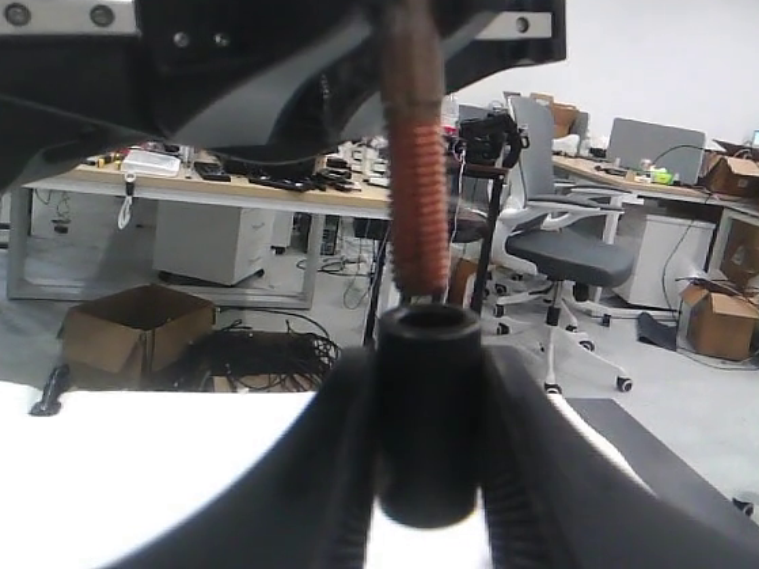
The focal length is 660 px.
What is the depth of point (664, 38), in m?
4.967
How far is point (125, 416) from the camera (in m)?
0.588
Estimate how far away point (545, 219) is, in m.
2.831
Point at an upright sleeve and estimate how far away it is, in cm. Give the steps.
Location: (429, 413)
Edge pixels: (430, 304), (430, 527)
Size in pixels = 527 - 304 = 223 px
True size: about 3.5 cm
Depth = focal length * true size / size in pixels = 660 * 3.5 / 223 = 10.4 cm
